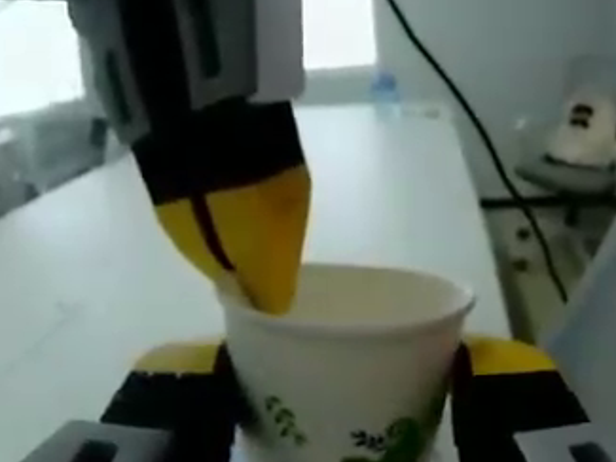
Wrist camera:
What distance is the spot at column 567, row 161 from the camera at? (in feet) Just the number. 4.9
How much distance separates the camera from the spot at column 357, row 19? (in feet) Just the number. 6.9
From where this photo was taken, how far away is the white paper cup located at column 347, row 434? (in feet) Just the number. 0.3
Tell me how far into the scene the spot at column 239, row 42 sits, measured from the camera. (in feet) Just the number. 0.3
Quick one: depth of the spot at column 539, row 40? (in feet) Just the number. 6.0
